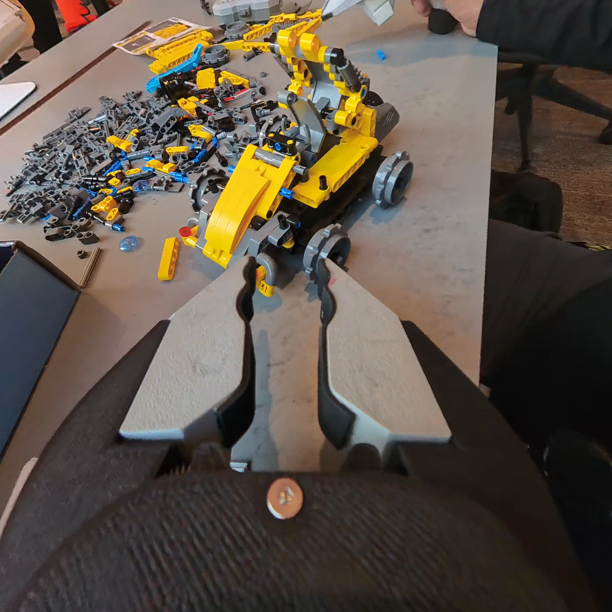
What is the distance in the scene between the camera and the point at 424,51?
342 mm

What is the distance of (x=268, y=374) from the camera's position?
17.7 cm

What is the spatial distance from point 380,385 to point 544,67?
1682mm

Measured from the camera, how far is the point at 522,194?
0.521m

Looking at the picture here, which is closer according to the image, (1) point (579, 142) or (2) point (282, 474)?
(2) point (282, 474)

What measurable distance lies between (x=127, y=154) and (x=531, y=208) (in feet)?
2.007

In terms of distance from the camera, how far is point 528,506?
57 millimetres

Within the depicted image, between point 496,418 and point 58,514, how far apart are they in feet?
0.286

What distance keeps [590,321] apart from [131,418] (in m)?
0.293

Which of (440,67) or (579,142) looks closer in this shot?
(440,67)

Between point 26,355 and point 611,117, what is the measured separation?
68.43 inches

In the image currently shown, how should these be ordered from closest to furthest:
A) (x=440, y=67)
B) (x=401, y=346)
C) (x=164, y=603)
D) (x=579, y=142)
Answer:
(x=164, y=603)
(x=401, y=346)
(x=440, y=67)
(x=579, y=142)

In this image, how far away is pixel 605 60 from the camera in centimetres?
29.3

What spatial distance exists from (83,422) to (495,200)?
24.71 inches

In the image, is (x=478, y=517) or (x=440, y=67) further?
(x=440, y=67)

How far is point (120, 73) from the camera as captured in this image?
41.7cm

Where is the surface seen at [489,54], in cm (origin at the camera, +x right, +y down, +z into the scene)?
(19.6, -27.3, 32.0)

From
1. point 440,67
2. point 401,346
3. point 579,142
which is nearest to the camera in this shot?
point 401,346

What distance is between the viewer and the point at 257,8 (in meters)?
0.419

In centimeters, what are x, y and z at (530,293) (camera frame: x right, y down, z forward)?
(20.6, -1.4, 29.3)

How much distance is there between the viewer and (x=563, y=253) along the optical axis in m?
0.308

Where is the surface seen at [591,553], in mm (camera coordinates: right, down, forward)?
(150, 130, 179)

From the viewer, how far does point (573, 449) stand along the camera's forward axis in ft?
0.662
